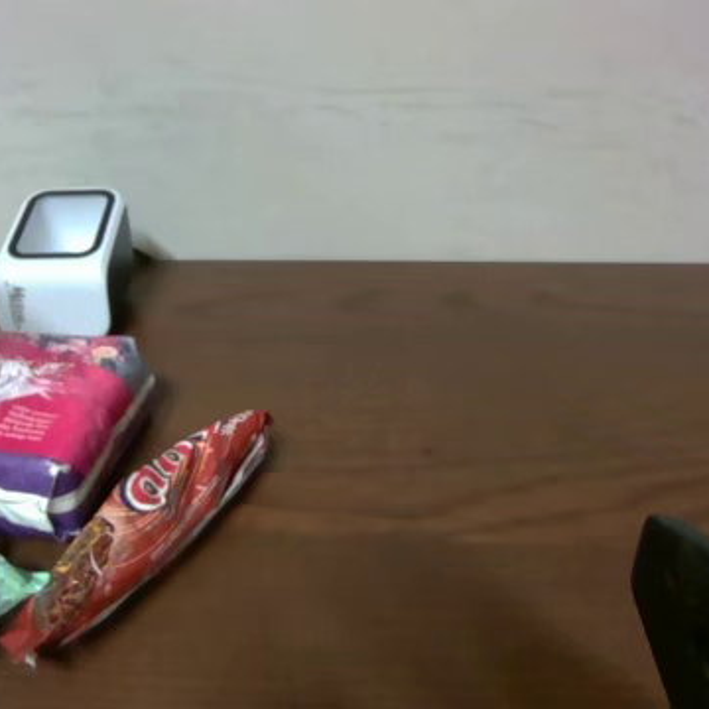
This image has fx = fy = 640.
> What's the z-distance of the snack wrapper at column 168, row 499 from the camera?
around 0.300 m
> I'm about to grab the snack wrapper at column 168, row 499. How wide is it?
around 0.038 m
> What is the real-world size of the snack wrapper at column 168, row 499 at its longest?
around 0.155 m
